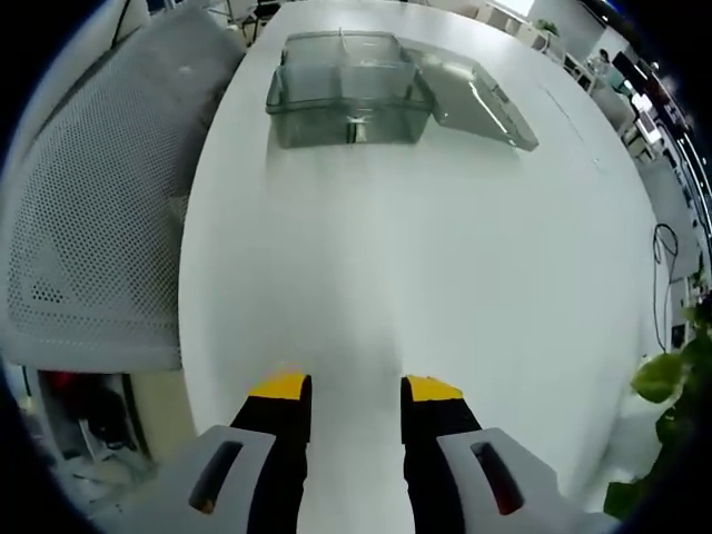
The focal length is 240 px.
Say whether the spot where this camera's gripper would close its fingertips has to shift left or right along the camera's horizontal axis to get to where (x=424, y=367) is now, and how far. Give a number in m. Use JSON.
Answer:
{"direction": "right", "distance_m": 0.037}

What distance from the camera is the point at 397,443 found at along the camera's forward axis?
118 mm

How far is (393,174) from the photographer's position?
0.160 m

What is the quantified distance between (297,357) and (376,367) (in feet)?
0.152

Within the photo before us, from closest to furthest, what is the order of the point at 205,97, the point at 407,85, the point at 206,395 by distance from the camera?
the point at 206,395
the point at 407,85
the point at 205,97

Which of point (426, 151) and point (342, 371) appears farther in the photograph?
point (426, 151)

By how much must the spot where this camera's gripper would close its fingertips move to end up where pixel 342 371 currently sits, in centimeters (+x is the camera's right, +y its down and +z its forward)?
(-1.3, -0.4, 0.3)

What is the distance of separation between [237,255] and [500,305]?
0.181 meters

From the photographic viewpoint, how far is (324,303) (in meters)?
0.136

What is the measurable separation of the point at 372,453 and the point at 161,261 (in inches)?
7.71

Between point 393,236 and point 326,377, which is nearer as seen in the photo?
point 326,377

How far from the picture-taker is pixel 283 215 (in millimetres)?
147

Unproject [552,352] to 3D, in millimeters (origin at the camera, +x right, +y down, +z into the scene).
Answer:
(161, 66, 136)

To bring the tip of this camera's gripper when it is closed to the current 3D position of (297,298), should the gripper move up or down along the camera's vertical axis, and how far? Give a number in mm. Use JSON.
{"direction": "up", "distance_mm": 46}

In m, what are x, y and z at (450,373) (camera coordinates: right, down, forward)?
(0.059, 0.064, 0.131)

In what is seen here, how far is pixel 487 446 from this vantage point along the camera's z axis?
0.159 ft

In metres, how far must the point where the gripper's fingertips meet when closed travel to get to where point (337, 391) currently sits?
0.017

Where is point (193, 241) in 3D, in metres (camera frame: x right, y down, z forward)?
(-0.118, -0.022, 0.140)

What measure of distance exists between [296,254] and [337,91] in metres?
0.143

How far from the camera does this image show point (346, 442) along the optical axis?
11.7 cm

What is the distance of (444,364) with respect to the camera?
0.432ft

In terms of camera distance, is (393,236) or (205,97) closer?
(393,236)

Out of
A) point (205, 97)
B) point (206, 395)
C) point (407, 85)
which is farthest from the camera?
point (205, 97)

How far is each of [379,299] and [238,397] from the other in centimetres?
10.9

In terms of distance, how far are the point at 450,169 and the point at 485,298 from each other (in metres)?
0.103

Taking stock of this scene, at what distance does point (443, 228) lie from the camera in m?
0.152

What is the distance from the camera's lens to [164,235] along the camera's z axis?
0.134m
